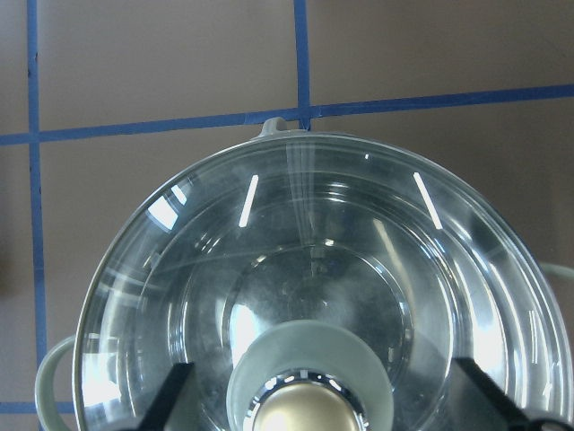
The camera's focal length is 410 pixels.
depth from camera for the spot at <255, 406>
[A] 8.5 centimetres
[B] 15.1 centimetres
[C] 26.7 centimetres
B
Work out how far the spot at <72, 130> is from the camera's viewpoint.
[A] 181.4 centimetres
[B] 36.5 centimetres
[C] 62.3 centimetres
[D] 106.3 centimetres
B
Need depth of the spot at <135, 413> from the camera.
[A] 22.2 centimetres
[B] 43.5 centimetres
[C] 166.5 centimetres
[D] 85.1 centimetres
A
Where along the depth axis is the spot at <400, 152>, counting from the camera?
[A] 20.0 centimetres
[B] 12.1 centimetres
A
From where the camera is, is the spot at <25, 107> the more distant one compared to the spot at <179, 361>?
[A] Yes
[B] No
A
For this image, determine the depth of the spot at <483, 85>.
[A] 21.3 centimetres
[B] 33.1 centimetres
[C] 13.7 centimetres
B
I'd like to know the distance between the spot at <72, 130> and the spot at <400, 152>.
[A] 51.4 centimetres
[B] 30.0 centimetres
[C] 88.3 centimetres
B
